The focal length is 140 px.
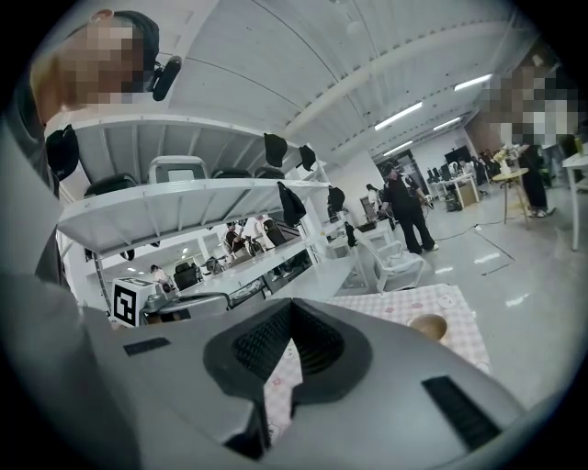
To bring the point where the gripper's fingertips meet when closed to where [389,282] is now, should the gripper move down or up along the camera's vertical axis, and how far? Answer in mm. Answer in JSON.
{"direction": "down", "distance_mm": 354}

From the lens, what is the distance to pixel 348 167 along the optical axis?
176.24 inches

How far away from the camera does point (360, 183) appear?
14.440 feet

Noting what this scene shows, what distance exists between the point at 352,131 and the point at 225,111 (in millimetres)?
2968

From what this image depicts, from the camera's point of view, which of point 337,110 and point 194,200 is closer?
point 194,200

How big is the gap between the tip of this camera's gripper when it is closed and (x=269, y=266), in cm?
52.7

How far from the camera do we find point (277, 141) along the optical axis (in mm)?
824

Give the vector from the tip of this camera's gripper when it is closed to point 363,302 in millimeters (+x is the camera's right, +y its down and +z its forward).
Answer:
(340, 291, 487)

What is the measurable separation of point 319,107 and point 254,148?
156.7 centimetres

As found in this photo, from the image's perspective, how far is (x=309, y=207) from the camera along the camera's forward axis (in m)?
1.817

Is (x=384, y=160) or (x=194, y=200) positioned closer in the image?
(x=194, y=200)

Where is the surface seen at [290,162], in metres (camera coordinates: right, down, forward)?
(-0.049, -0.791, 1.480)

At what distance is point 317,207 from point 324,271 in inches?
152.62

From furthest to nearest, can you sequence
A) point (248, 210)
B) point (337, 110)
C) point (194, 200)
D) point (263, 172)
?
point (337, 110) → point (248, 210) → point (263, 172) → point (194, 200)

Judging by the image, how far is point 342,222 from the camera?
1364 millimetres

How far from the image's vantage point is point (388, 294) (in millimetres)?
552

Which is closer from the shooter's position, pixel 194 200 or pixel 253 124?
pixel 194 200

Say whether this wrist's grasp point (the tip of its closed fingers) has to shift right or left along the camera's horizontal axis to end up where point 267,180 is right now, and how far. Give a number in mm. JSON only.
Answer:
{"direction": "left", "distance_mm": 152}

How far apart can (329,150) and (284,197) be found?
143.48 inches

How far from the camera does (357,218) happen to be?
4.713 metres

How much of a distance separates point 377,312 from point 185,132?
1.331 metres

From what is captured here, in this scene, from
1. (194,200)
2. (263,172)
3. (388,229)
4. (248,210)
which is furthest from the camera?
(388,229)

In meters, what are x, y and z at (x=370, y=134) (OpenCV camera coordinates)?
(1.983, -2.571, 2.921)

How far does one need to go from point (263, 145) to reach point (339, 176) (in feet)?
14.321

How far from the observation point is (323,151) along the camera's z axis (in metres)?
3.502

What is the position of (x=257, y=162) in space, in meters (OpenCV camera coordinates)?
(-0.358, -0.673, 1.218)

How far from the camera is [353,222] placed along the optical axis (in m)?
4.852
